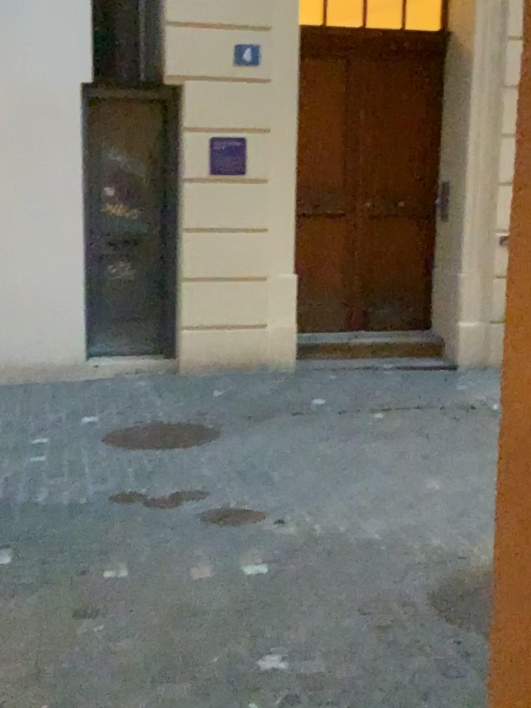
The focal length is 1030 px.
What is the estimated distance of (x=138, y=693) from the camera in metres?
2.81

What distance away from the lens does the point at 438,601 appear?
3.45m

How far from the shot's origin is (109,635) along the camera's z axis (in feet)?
10.5

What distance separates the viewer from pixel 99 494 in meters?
4.72

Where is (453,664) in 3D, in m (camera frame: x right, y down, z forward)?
(0.53, 0.88, 3.00)

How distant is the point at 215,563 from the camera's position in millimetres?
3824

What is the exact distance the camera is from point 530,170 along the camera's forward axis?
63.7 inches

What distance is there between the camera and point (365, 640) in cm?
315

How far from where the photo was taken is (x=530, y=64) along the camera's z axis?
1.60 metres

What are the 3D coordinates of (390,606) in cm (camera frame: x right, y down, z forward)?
(40, 82, 340)

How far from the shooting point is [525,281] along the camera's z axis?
1.65 m
